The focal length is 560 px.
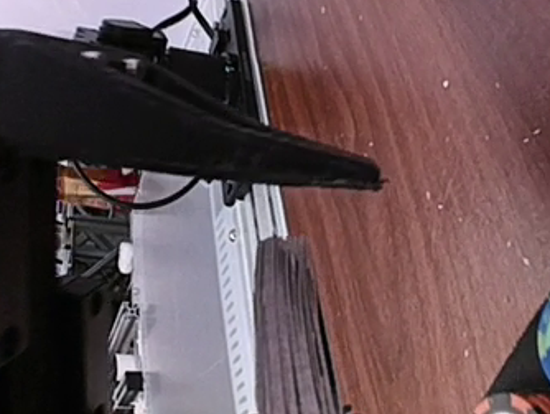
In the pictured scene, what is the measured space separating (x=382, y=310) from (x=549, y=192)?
109 millimetres

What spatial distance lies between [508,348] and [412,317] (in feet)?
0.19

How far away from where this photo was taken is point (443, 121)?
228 millimetres

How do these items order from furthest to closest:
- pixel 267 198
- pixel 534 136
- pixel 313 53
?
1. pixel 267 198
2. pixel 313 53
3. pixel 534 136

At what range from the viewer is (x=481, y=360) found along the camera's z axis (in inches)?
7.71

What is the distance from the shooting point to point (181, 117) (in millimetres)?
98

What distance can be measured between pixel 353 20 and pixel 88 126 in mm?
245

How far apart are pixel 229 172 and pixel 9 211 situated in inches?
1.84

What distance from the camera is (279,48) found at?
0.41m

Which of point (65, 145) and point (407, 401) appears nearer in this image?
point (65, 145)

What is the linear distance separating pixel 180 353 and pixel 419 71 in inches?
17.13

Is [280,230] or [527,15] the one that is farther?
[280,230]

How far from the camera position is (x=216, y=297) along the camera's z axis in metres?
0.48

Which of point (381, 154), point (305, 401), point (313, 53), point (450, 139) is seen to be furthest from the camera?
point (313, 53)

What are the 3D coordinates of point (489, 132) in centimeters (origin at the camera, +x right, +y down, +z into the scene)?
(8.2, -2.7, 20.1)

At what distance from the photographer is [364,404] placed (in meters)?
0.26

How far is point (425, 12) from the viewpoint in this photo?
0.24 meters

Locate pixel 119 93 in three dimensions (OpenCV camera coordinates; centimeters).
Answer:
(-2.8, -2.0, 9.5)

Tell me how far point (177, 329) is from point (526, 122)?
0.49 metres

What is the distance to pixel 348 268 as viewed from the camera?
0.29 metres

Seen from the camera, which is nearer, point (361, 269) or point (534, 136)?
point (534, 136)

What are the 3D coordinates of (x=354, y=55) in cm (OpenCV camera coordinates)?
(4.5, -8.4, 30.2)

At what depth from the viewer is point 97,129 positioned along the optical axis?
3.76 inches
